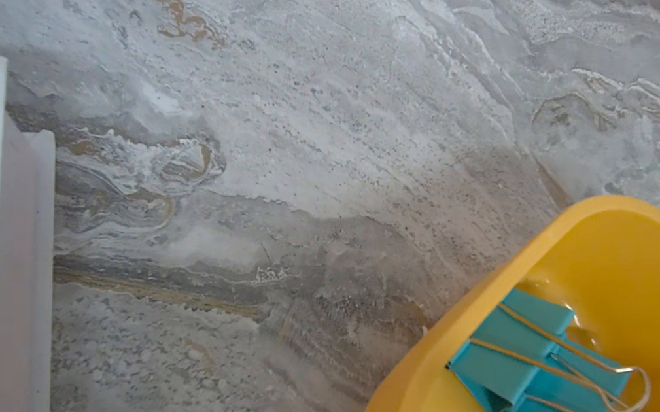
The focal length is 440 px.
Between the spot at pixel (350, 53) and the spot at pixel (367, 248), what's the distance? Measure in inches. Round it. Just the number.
4

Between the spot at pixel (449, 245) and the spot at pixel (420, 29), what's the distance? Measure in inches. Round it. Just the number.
4

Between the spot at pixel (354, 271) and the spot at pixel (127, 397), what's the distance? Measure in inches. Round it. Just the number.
4

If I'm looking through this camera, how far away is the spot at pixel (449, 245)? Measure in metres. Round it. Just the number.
0.20

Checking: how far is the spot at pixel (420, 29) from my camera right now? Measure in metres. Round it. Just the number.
0.24

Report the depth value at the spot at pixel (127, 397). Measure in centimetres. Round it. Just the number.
15

